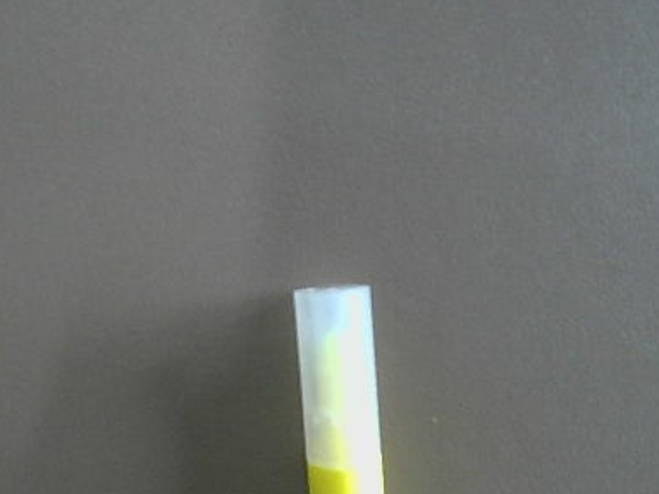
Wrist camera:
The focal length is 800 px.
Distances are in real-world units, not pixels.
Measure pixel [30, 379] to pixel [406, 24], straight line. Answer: around 10.9 centimeters
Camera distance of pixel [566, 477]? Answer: around 17.2 centimeters
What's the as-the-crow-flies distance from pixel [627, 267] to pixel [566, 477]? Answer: around 4.7 centimeters
